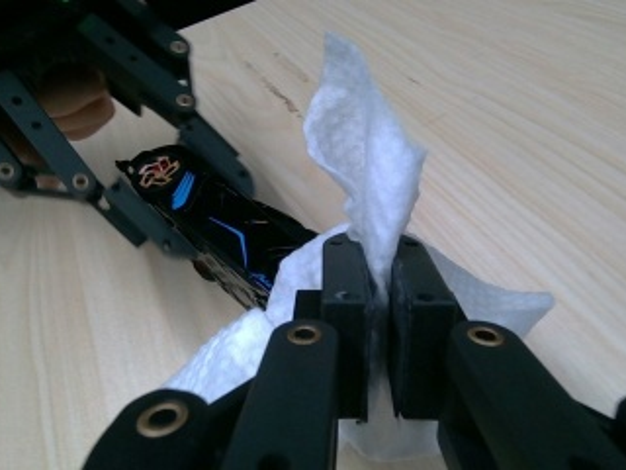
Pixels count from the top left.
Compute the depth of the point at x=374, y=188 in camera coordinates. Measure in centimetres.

About 9.7 cm.

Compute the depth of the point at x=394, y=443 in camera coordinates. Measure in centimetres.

About 9.0 cm.

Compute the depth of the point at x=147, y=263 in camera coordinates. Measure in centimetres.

About 22.6 cm.

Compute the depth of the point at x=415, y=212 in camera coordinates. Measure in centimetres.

About 21.5 cm.

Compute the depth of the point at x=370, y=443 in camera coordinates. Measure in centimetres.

About 9.0 cm.

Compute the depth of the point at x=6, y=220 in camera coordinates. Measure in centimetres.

About 27.0 cm.

